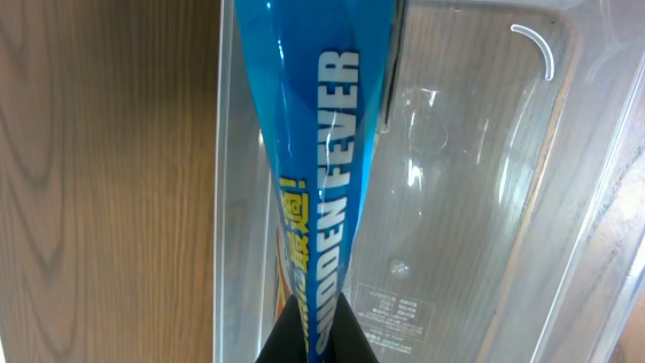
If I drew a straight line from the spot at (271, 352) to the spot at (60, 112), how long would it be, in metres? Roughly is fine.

0.33

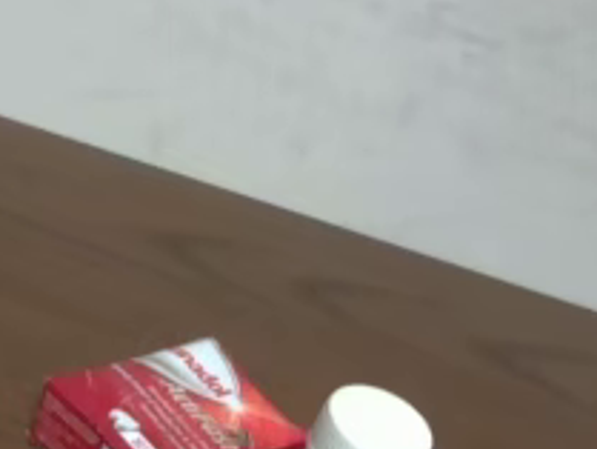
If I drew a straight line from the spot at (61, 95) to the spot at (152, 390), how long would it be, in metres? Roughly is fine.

0.33

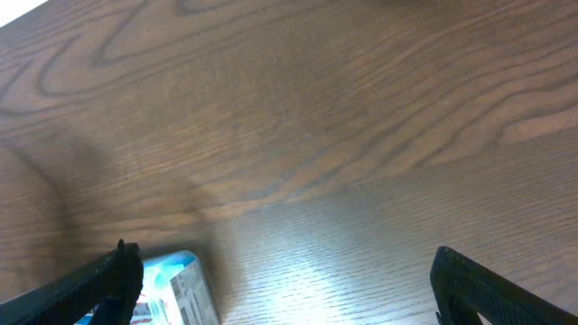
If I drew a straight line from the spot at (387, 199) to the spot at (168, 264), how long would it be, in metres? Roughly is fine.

0.26

